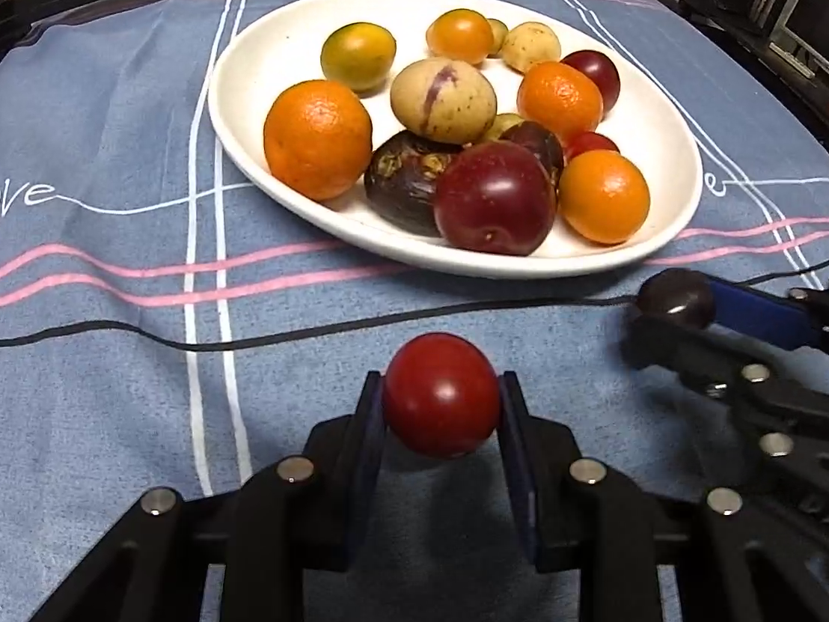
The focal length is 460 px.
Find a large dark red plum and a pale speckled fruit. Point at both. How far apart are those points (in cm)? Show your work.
Large dark red plum: at (494, 196), depth: about 13.5 cm
Pale speckled fruit: at (444, 100), depth: about 15.3 cm
Offset across the image: about 4.0 cm
Depth offset = 15.3 - 13.5 = 1.8 cm
Straight-line distance = sqrt(offset across the image^2 + depth offset^2) = sqrt(4.0^2 + 1.8^2) = 4.4 cm
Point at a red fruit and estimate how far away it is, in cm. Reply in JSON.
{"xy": [441, 406], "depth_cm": 10.2}
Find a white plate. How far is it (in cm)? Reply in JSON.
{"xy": [260, 76], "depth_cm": 21.8}
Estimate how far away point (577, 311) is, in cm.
17.3
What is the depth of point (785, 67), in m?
0.777
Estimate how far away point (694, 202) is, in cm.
18.2
